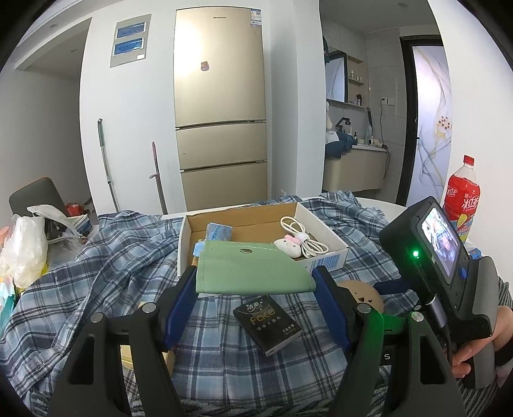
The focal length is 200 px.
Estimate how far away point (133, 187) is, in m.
1.419
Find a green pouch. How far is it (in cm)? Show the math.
Location: (250, 268)
Edges: (197, 266), (309, 271)
Size in the image = √((309 - 197)² + (271 - 266)²) = 112 px
Physical size ≈ 6.9 cm
Depth = focal length × physical size / size in the image = 200 × 6.9 / 112 = 12.3 cm
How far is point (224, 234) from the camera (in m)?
0.302
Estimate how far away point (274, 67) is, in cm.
129.4
